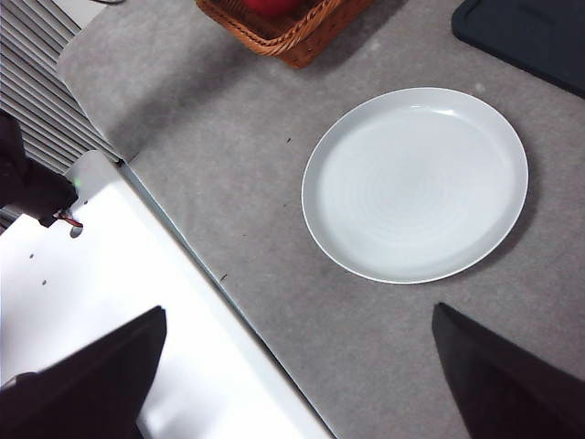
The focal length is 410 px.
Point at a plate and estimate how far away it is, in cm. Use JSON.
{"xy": [416, 183], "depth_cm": 36.1}
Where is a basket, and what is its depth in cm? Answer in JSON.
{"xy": [292, 31], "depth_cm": 40.7}
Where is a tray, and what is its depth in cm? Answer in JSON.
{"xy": [535, 37], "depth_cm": 37.1}
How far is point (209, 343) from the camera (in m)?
0.379
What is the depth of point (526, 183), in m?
0.313
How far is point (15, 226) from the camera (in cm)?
54.9
